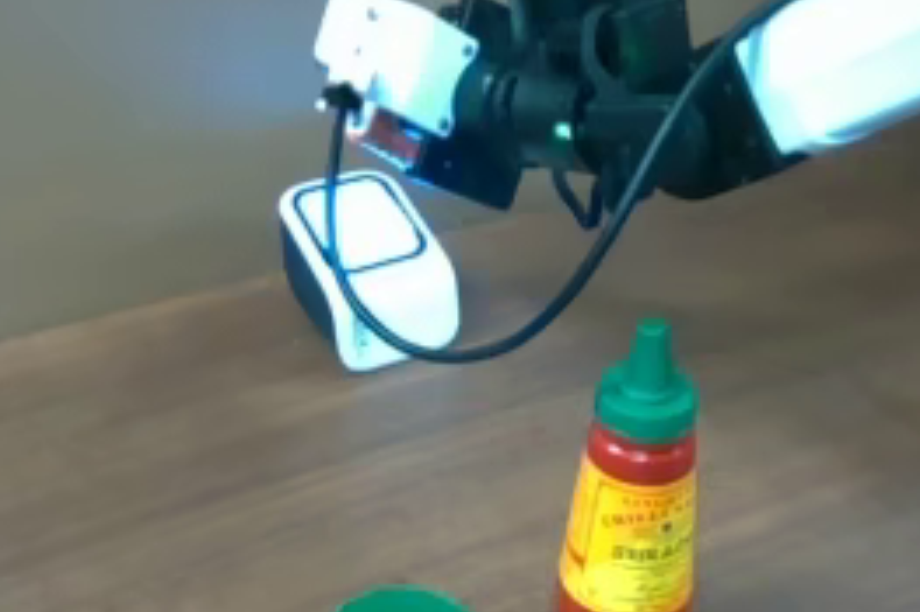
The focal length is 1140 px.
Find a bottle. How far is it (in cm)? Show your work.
Location: (631, 533)
Opposite edges: (577, 498), (695, 509)
Size in the image = sqrt((695 - 577)^2 + (509 - 498)^2) = 119 px
Actual size: about 4.9 cm
Distance = focal length * actual size / size in the image = 1140 * 4.9 / 119 = 46.9 cm
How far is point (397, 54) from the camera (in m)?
0.560
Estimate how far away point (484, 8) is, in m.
0.579
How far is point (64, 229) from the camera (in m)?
0.769
